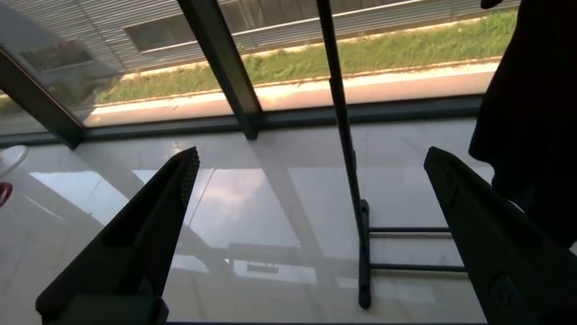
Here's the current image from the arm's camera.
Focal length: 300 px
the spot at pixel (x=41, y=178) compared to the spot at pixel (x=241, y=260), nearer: the spot at pixel (x=241, y=260)
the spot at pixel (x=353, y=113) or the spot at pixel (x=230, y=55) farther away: the spot at pixel (x=353, y=113)
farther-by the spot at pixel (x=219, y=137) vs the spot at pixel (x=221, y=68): 13 inches
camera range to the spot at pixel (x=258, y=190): 46 inches
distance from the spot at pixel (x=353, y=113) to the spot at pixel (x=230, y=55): 22 inches
